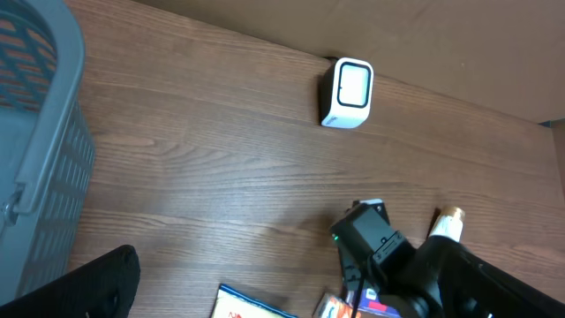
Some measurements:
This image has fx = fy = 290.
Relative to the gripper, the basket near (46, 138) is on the left.
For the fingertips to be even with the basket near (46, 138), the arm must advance 11.6 cm.
